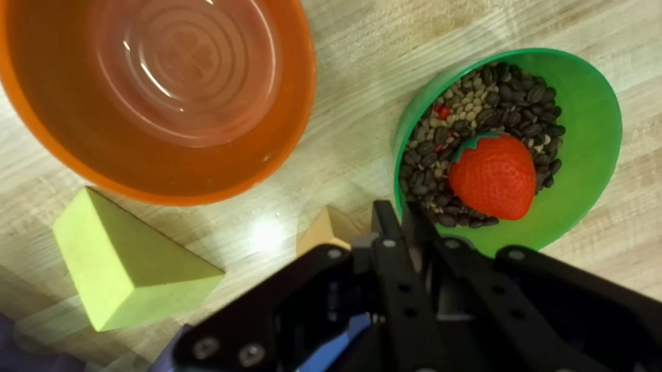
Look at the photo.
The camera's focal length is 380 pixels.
Q1. Considering the gripper fingers open to 9 centimeters, is the red strawberry at column 494, row 178 narrow enough to fit between them? Return JSON.
A1. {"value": true}

Q2. Tell me whether the orange bowl at column 207, row 175 is left or right of the red strawberry at column 494, row 178 in the image. Return JSON.
A2. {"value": "left"}

